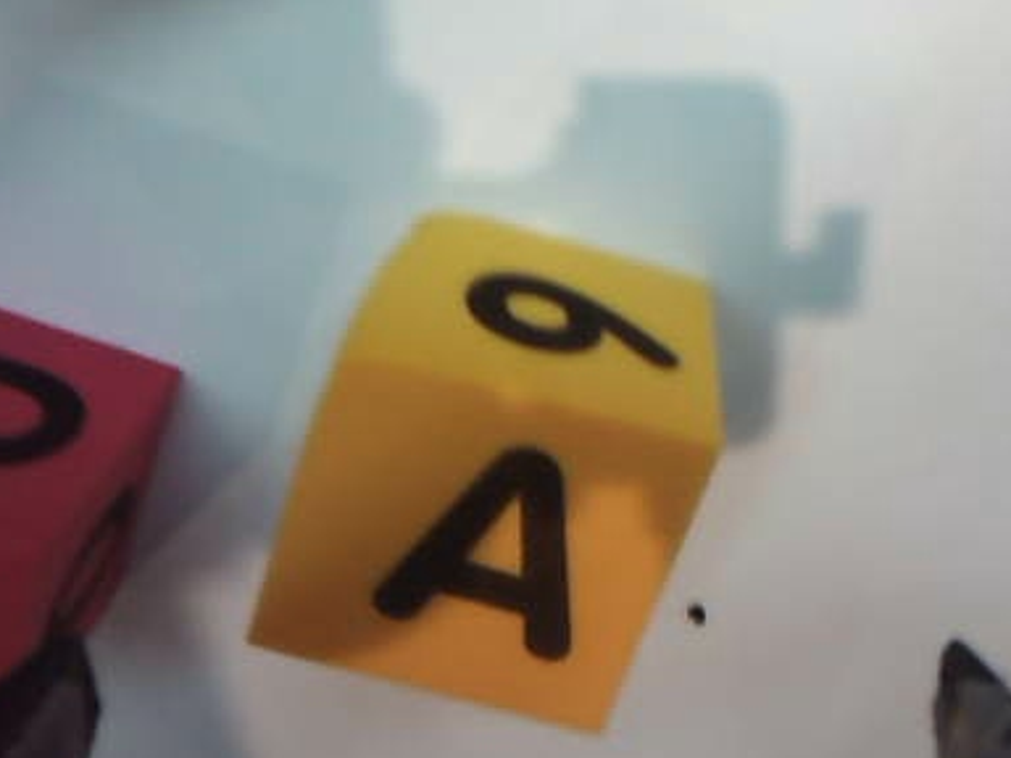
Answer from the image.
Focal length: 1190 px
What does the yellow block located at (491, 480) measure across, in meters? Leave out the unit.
0.049
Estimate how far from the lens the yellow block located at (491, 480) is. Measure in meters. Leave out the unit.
0.152
